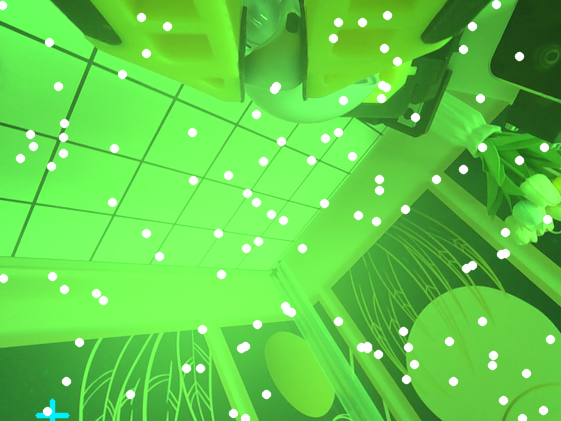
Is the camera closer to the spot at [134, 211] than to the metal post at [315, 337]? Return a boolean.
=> True
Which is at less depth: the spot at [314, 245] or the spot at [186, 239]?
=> The spot at [186, 239]
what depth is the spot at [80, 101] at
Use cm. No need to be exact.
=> 38cm
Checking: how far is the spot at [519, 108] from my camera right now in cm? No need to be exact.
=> 14cm
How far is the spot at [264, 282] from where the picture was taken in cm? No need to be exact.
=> 85cm
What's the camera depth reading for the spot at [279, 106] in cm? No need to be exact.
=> 10cm
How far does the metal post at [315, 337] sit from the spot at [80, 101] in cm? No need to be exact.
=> 64cm
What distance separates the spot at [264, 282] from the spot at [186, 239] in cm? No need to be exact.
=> 30cm
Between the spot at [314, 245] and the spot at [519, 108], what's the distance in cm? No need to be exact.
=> 72cm
